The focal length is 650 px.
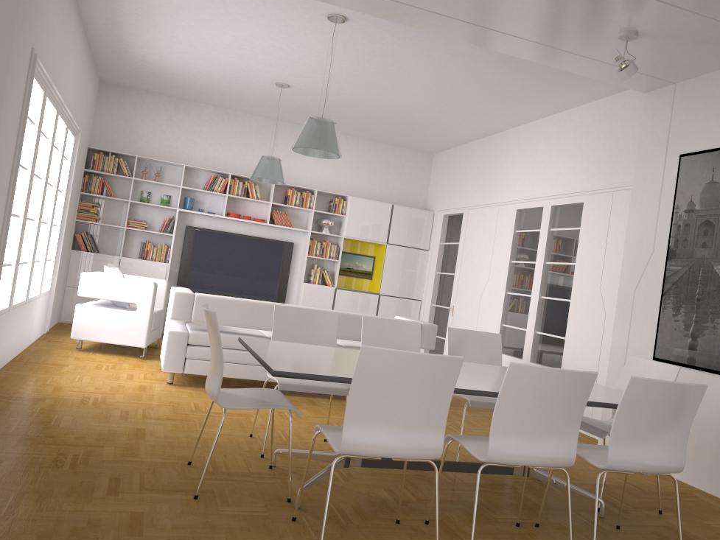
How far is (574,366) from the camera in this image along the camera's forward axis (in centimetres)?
680

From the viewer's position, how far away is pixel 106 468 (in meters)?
3.50

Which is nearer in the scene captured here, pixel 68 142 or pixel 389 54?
pixel 389 54

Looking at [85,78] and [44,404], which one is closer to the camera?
[44,404]

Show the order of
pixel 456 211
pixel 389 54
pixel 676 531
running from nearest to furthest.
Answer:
pixel 676 531, pixel 389 54, pixel 456 211

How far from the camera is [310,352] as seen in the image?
12.7ft

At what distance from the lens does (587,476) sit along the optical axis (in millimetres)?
4842

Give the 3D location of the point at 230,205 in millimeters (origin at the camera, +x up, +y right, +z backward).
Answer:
(996, -1990, -10029)

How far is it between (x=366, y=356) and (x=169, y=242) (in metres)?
7.68

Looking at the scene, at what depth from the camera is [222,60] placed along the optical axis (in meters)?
7.62

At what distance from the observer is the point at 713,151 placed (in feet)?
17.2

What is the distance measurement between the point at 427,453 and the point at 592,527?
1.47m

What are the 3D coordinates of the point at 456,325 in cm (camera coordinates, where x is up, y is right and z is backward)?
(-80, 140, -945)

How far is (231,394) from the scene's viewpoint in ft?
11.9

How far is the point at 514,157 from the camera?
8.56 m

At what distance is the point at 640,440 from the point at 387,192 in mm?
8047

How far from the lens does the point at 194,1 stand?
5.97m

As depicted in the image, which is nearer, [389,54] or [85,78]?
[389,54]

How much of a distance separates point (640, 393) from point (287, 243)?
24.9ft

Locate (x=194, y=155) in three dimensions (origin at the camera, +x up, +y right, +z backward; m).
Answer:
(1.74, -2.52, -9.93)

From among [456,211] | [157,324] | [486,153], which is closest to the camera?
[157,324]

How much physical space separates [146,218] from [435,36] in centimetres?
552

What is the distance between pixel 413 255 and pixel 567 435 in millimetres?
7652
